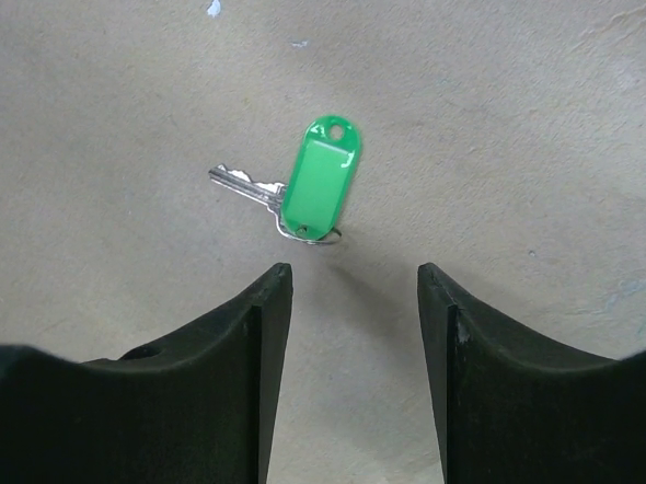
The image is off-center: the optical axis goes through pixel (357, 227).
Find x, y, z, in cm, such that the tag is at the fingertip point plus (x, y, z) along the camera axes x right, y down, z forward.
(-1.1, -4.2, 1.5)

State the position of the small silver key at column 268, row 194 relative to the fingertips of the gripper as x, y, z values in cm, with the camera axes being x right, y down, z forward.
(-3.4, -2.9, 2.3)

